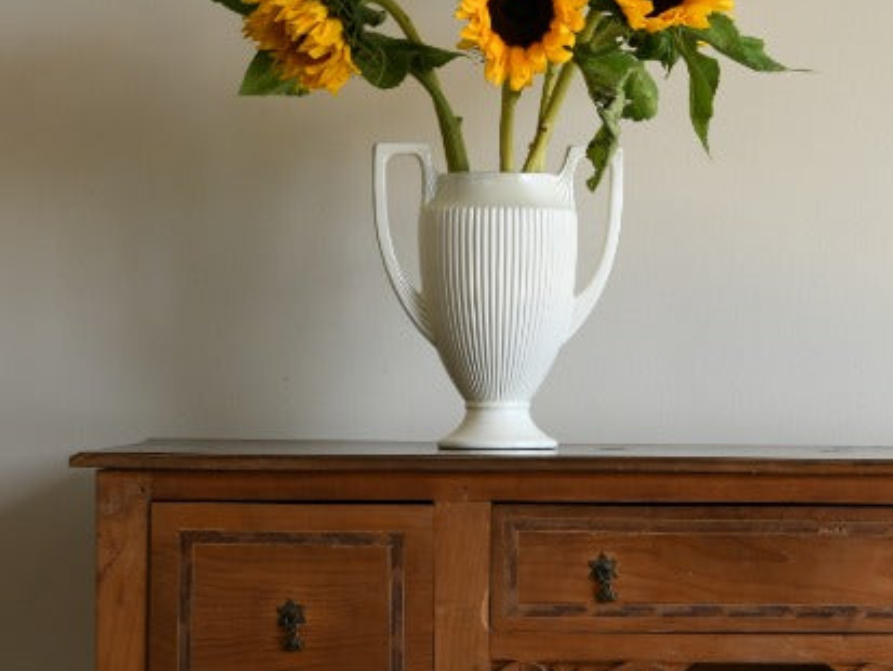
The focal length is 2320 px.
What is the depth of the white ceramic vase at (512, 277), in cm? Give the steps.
Endpoints: (501, 171), (501, 451)
Actual size ≈ 29.8 cm
Apparent size = 451 − 171 = 280 px
Depth = focal length × actual size ÷ apparent size = 2320 × 29.8 ÷ 280 = 246.9 cm
